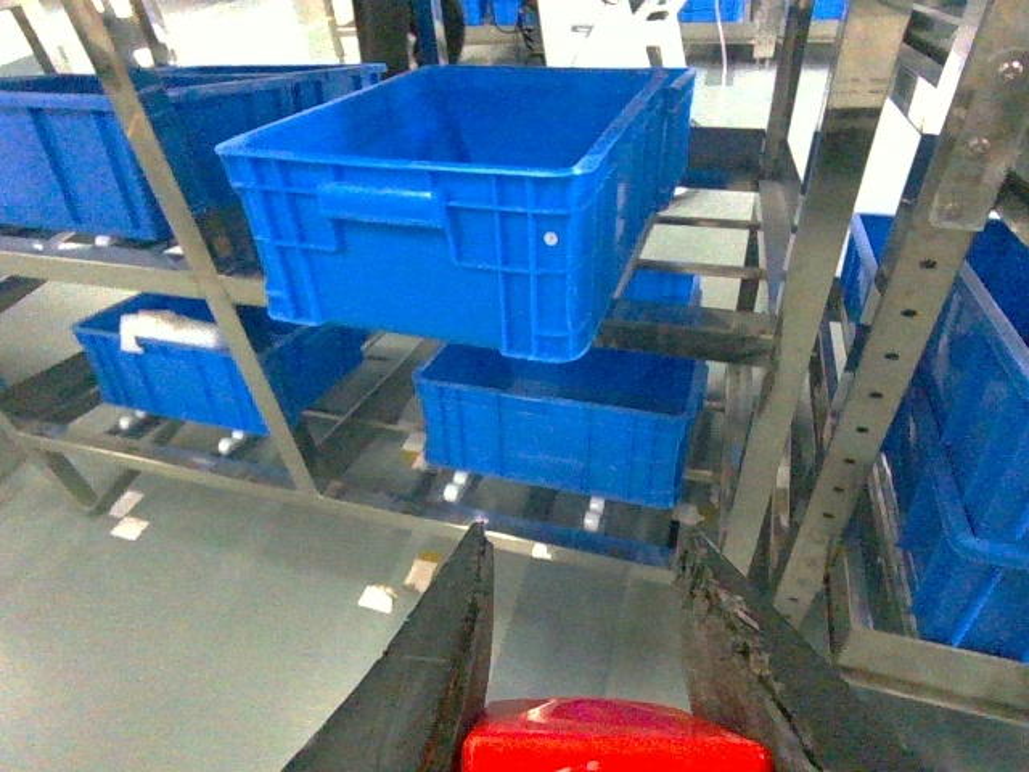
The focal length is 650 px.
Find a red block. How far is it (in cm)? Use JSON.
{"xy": [614, 735], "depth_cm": 6.8}
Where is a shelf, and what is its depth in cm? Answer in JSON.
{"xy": [193, 242], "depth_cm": 74.8}
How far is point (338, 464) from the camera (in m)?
1.111
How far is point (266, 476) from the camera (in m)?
1.089
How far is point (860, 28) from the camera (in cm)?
44.1
